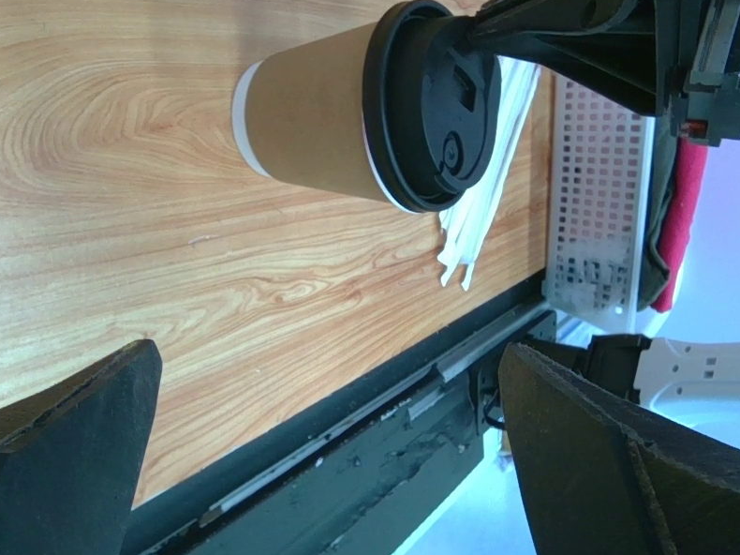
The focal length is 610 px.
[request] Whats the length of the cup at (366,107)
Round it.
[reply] approximately 5 inches
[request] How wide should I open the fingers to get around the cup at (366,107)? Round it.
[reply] approximately 3 inches
